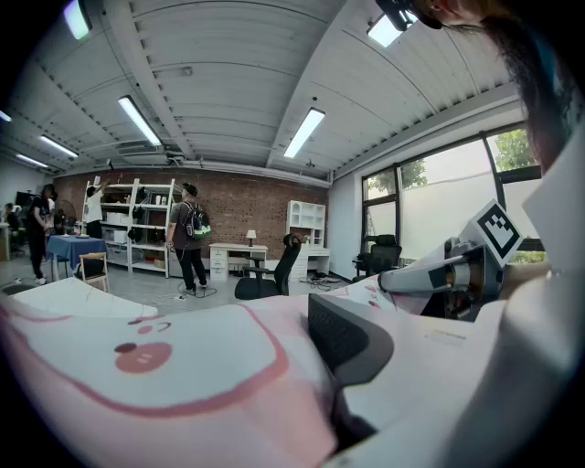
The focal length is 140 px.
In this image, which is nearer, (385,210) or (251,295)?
(251,295)

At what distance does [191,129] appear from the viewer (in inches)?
72.98

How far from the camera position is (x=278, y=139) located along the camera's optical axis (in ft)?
6.864

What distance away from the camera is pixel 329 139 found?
2222 millimetres

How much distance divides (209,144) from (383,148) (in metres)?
3.463

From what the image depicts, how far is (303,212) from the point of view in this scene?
11.248 feet

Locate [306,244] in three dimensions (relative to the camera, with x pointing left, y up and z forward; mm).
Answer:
(-306, -340, 3381)

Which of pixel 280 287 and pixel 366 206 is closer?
pixel 280 287

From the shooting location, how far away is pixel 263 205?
338.3 centimetres

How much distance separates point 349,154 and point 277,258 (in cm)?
297.7

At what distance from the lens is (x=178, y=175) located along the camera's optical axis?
8.624ft

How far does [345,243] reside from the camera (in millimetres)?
3227

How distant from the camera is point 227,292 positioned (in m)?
2.089

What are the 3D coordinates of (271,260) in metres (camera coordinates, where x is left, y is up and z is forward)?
(0.593, -0.750, 3.457)

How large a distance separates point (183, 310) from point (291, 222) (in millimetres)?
2709

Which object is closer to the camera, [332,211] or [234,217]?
[234,217]

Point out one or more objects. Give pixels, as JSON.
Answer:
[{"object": "tablecloth", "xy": [174, 366]}]

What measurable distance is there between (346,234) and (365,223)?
0.499m
